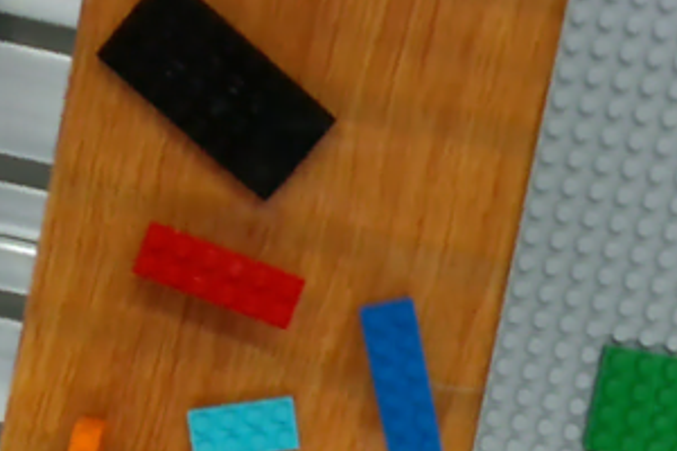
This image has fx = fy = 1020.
Q1. Reading the photo as a north-up map, which of the red block at 195,267 or the green block at 651,388 would you reach first when walking in from its southern edge?
A1. the green block

Q2. Looking from the bottom of the picture upward, is the orange block at 84,438 seen earlier than the larger black block at 181,55?
A2. yes

Q3. Which direction, left or right from the camera's perspective, does the green block at 651,388 travel if someone pushes it directly away from the red block at 195,267?
A3. right

Q4. If the red block at 195,267 started tipping sideways toward the orange block at 84,438, which side of the red block at 195,267, left or right as the camera sees it, would need a brace?
A4. left

Q5. If columns are counted from the image's left edge, is the larger black block at 181,55's column number minus the green block at 651,388's negative or positive?
A5. negative

